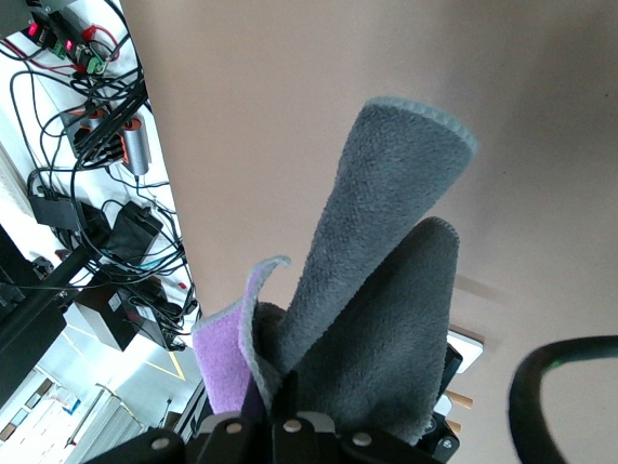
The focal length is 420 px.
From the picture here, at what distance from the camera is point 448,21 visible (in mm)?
379

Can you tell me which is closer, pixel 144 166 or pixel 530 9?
pixel 530 9

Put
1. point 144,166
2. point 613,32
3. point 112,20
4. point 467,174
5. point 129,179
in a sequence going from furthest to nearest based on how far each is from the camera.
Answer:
point 129,179 > point 144,166 > point 112,20 > point 467,174 > point 613,32

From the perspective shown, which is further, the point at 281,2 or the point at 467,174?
the point at 467,174

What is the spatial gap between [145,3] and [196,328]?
1.510 ft

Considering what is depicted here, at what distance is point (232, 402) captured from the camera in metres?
0.164

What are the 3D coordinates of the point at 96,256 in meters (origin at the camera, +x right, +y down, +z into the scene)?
(-0.503, 0.059, 0.980)

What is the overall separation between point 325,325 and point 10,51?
0.740m

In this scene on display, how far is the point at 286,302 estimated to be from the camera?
831 millimetres

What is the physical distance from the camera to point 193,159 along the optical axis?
25.51 inches

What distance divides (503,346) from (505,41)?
47.5 cm

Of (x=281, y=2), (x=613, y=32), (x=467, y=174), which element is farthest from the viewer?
(x=467, y=174)

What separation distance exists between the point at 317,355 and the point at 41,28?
0.607 m

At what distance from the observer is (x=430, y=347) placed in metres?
0.168

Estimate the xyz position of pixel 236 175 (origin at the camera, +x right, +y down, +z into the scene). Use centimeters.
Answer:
(-11.0, -8.5, 63.3)

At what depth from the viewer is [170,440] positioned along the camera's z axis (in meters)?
0.108

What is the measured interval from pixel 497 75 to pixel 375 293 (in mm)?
318

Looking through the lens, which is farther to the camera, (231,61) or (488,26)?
(231,61)

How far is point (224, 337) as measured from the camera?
167 mm

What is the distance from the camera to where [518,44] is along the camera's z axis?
0.371 meters

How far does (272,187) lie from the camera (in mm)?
621

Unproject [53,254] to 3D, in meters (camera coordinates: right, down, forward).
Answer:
(-0.705, 0.063, 1.135)

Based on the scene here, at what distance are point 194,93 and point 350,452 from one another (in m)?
0.534
